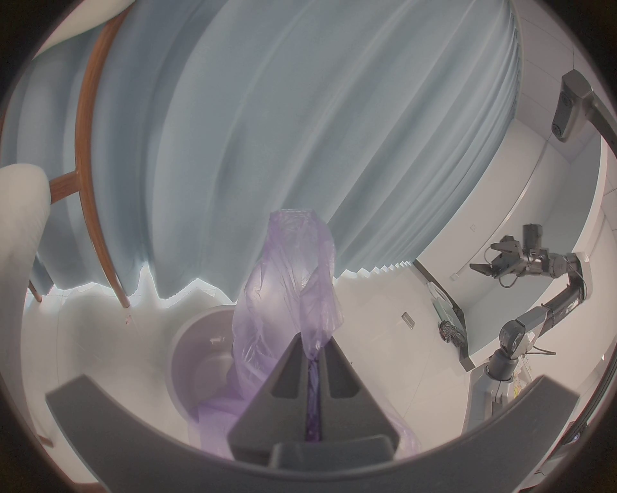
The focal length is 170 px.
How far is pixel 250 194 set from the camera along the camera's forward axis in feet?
1.088

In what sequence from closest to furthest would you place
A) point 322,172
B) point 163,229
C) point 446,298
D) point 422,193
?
point 163,229, point 322,172, point 422,193, point 446,298

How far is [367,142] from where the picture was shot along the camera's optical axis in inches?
13.75

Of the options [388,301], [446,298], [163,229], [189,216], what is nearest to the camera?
[163,229]

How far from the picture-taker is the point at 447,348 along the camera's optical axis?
3.054 feet

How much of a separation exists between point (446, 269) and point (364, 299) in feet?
5.401

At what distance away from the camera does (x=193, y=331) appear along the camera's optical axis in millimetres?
234

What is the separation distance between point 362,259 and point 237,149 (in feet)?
2.894

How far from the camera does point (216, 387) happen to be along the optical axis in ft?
1.019

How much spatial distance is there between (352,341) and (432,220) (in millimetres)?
1187

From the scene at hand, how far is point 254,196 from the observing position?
33.2 centimetres

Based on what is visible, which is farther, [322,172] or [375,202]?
[375,202]

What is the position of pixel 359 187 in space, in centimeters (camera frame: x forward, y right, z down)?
(54.5, 17.5, -20.6)

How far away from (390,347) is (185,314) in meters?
0.910

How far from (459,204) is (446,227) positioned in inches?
13.81

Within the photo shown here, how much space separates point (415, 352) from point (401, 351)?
146 millimetres

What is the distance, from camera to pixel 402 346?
2.519 feet

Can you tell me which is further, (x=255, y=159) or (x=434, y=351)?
(x=434, y=351)

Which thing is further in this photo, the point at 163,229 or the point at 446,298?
the point at 446,298

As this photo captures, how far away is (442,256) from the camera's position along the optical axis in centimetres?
178.4

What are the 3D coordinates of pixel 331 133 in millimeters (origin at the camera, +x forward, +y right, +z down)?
(358, 55, -280)

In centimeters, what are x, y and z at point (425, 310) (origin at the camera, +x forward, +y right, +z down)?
(121.3, 102.0, 55.5)

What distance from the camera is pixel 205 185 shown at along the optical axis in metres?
0.302
